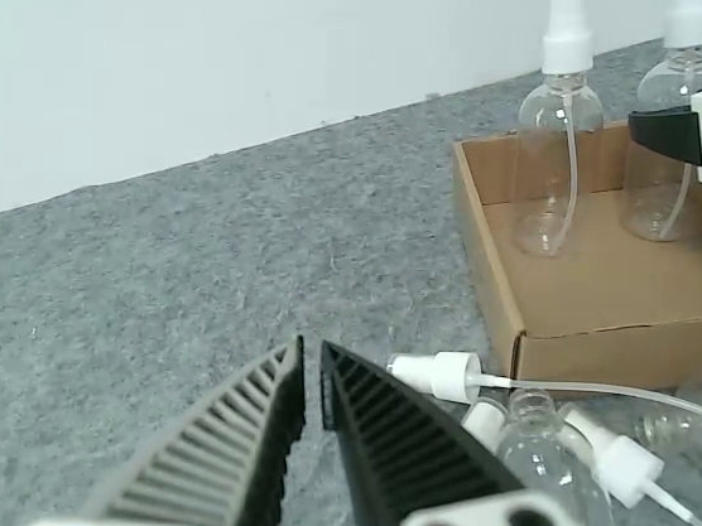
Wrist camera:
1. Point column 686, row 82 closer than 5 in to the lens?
no
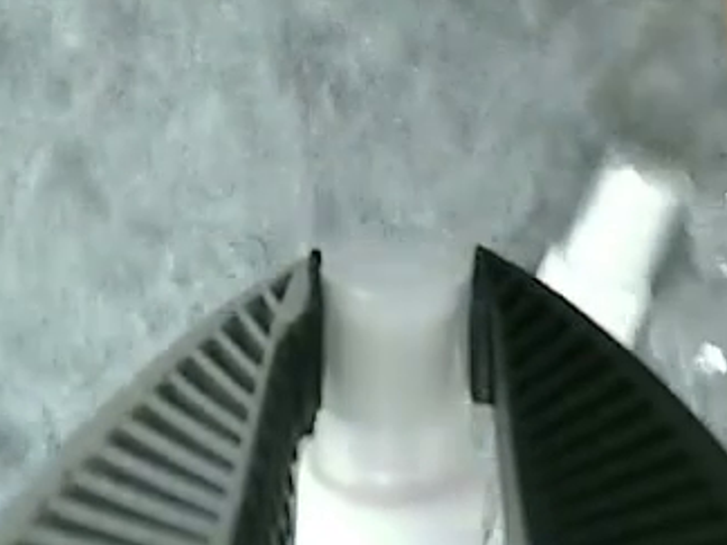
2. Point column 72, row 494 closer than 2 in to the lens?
no
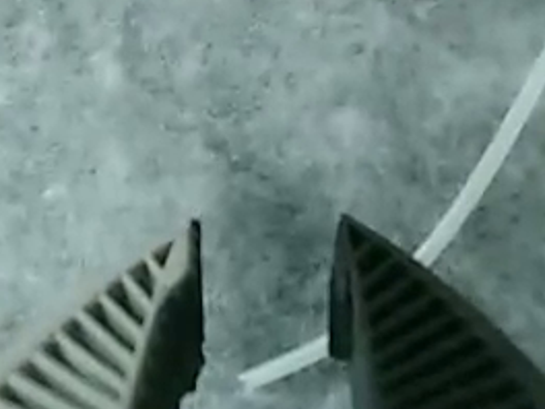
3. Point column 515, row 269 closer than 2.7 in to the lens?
no
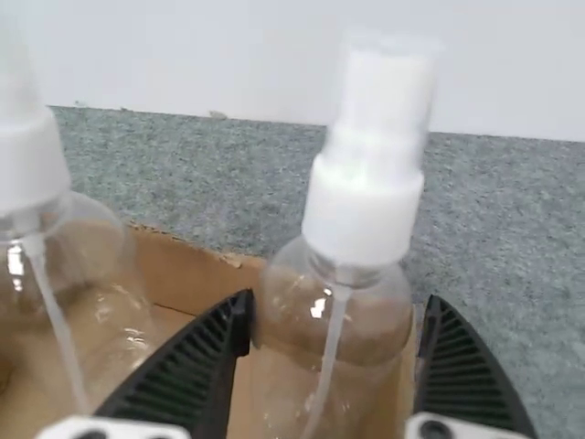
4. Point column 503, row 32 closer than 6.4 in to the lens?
no
